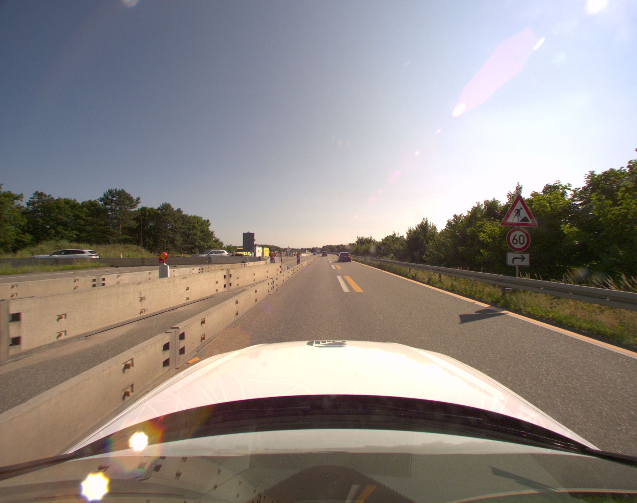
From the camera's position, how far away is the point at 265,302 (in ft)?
23.6

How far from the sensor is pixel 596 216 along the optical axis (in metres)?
7.91

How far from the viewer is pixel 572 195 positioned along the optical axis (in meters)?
10.4

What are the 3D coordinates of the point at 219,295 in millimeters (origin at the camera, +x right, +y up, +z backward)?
(-3701, -1594, -8498)

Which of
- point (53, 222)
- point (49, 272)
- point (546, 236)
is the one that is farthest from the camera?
point (53, 222)

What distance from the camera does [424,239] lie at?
25392 millimetres

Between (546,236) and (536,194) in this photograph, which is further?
(536,194)

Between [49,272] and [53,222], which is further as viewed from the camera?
[53,222]

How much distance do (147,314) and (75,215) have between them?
54.6 metres

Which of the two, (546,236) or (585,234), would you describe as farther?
(546,236)

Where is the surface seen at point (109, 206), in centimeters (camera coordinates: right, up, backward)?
(-3746, 750, -4187)

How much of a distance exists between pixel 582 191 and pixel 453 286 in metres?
7.25

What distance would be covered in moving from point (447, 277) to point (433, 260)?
850 cm

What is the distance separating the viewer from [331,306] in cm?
648

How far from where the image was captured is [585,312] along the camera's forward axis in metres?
5.34

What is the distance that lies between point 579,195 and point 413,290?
8.60 metres

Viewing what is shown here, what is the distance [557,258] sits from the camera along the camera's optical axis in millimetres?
9864

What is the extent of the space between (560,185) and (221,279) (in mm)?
17039

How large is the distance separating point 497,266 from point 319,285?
9174 mm

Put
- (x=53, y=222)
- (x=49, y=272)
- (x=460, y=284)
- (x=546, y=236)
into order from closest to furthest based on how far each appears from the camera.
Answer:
(x=460, y=284) → (x=546, y=236) → (x=49, y=272) → (x=53, y=222)

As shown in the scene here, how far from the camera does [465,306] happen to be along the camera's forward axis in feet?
21.1

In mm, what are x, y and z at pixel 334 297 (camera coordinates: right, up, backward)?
(391, -1564, -7977)

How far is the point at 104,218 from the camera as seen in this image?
42.8 meters
